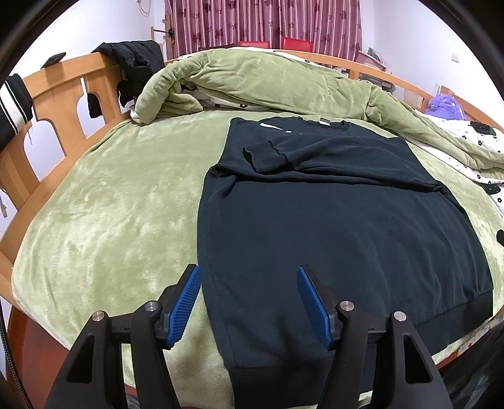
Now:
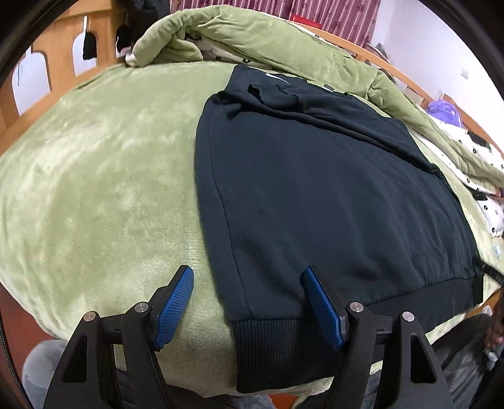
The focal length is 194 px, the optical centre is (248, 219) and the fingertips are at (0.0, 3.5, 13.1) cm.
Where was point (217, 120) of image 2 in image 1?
[214, 202]
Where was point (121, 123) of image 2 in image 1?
[136, 204]
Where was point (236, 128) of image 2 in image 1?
[231, 205]
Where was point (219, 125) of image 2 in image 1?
[216, 208]
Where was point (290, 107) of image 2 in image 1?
[282, 167]
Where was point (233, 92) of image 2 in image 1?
[227, 163]
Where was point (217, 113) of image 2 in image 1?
[214, 192]
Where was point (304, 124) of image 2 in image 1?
[295, 183]
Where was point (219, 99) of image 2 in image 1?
[216, 173]
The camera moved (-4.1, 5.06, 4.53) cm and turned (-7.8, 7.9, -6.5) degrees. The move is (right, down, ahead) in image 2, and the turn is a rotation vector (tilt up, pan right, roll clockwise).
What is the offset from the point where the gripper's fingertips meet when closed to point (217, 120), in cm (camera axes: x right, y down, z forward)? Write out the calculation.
In image 1: (214, 202)
Lens distortion: too large to triangulate
Depth by eye: about 20.4 cm
Right of the camera: about -3.6 cm
Down from the camera: about -11.6 cm
Offset = (right, down, depth) - fingertips = (-3.6, -11.6, 20.4) - (0.0, 3.5, 13.1) = (-3.6, -15.1, 7.3) cm
If I closed now, would that point be between the fingertips? no
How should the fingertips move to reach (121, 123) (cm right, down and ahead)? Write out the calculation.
In image 1: (136, 204)
Lens distortion: too large to triangulate
Depth by eye: about 20.4 cm
Right of the camera: about -17.8 cm
Down from the camera: about -13.3 cm
Offset = (right, down, depth) - fingertips = (-17.8, -13.3, 20.4) - (0.0, 3.5, 13.1) = (-17.8, -16.8, 7.3) cm
If I closed now, would that point be between the fingertips? no
